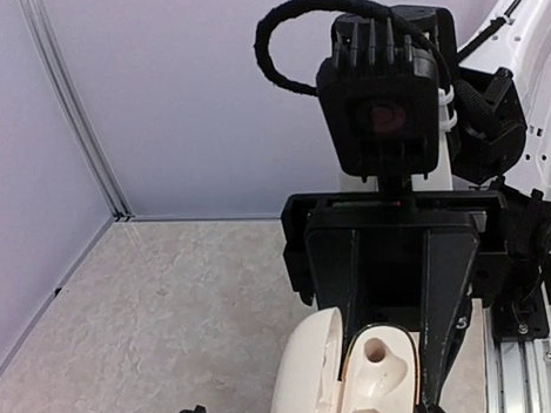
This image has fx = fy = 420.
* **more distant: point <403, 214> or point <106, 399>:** point <106, 399>
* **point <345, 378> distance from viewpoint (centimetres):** 11.3
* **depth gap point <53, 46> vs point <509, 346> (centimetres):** 29.9
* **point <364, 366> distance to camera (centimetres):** 11.5
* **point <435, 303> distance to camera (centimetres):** 12.9
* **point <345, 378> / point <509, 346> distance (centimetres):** 39.4
